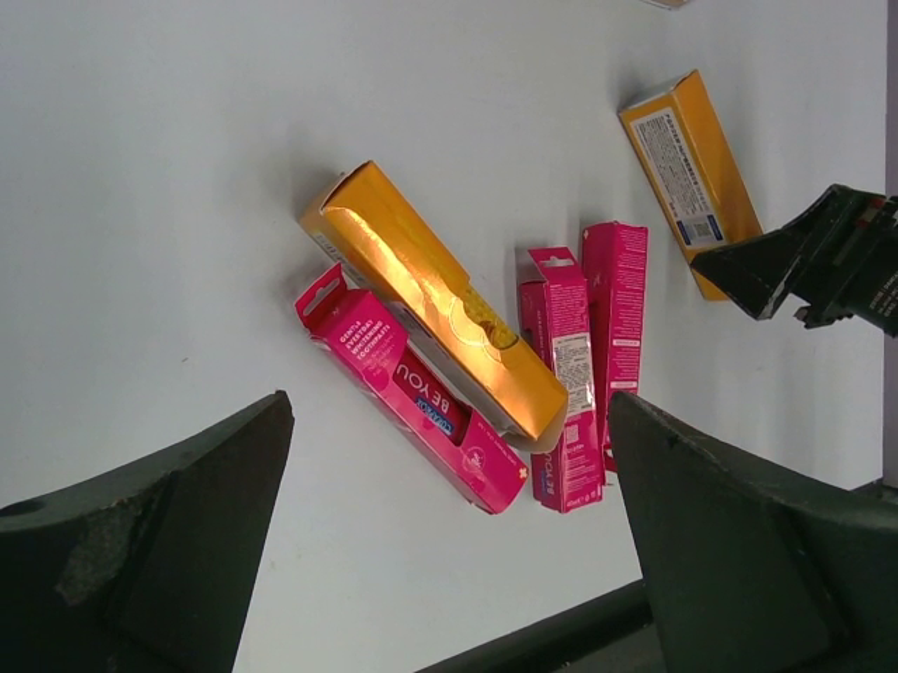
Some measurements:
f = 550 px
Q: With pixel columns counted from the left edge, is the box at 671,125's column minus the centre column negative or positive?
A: Positive
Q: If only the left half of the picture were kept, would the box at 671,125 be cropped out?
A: Yes
